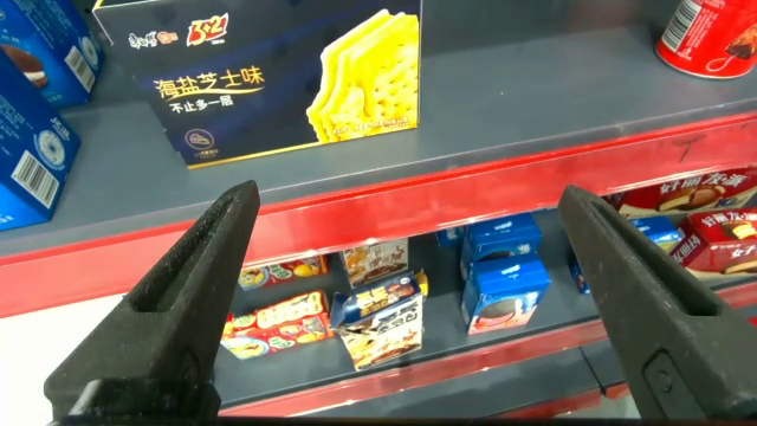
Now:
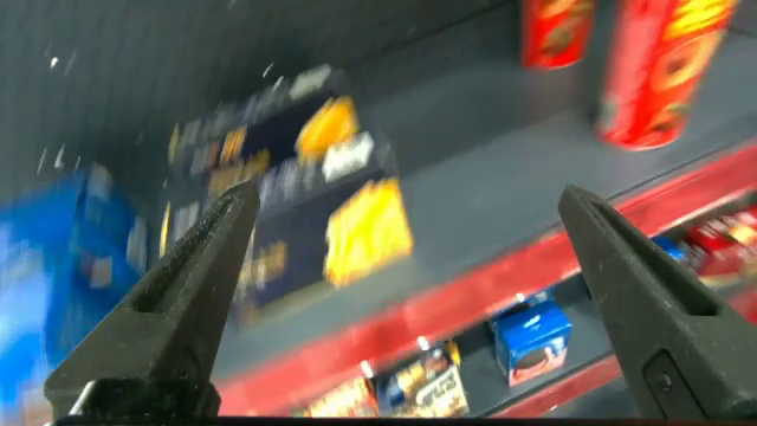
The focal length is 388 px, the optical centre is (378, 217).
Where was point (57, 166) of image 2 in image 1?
out of view
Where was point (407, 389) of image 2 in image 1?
[365, 308]
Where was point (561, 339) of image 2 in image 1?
[535, 294]
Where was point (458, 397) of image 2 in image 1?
[415, 331]
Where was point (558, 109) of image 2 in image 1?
[616, 23]
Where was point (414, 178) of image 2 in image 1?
[435, 59]
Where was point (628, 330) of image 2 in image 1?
on the gripper
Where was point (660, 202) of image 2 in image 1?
[713, 140]
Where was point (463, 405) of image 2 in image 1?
[417, 341]
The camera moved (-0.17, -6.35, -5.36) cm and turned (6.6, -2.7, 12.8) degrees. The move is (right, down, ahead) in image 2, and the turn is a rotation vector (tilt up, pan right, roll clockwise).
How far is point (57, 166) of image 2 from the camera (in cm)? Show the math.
In image 1: out of view, so can't triangulate
Estimated depth ≈ 44.9 cm
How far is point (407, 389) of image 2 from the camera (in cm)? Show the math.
In image 1: (365, 308)
Lens distortion: small
Without the rotation = (365, 308) rotated by (-6.6, 2.7, -12.8) degrees = (409, 355)
Parallax in y = 355 - 389 = -34 px
Pixels from centre = 355 - 217 = 138 px
Depth = (focal length × move down - pixels from centre × move ahead) / parallax = (388 × (-6.35) - 138 × (-5.36)) / (-34) = (-2463.8 - (-739.68)) / (-34) = -1724.12 / (-34) = 50.7 cm
